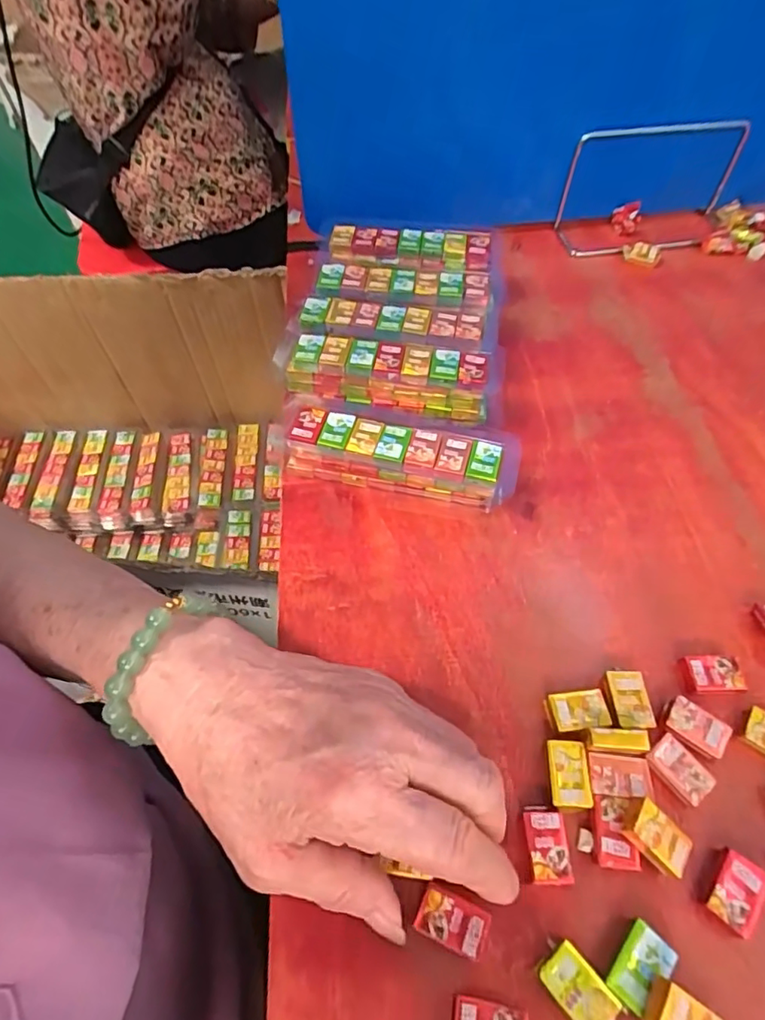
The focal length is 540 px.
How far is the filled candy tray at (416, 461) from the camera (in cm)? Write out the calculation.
Opposite edges: (285, 435), (517, 476)
True span ≈ 13.7 cm
Span in the image = sqrt((517 - 285)^2 + (476 - 435)^2) = 236 px
Distance = focal length * true span / span in the image = 540 * 13.7 / 236 = 31.3 cm
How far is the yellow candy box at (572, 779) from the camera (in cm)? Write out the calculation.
Opposite edges: (565, 740), (573, 810)
True span ≈ 3.0 cm
Span in the image = sqrt((573 - 565)^2 + (810 - 740)^2) = 70 px
Distance = focal length * true span / span in the image = 540 * 3.0 / 70 = 23.1 cm
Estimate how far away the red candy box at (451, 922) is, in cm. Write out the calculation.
Opposite edges: (419, 904), (486, 938)
True span ≈ 2.8 cm
Span in the image = sqrt((486 - 419)^2 + (938 - 904)^2) = 75 px
Distance = focal length * true span / span in the image = 540 * 2.8 / 75 = 20.2 cm
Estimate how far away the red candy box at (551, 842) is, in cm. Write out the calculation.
Opposite edges: (541, 808), (554, 886)
True span ≈ 3.2 cm
Span in the image = sqrt((554 - 541)^2 + (886 - 808)^2) = 79 px
Distance = focal length * true span / span in the image = 540 * 3.2 / 79 = 21.9 cm
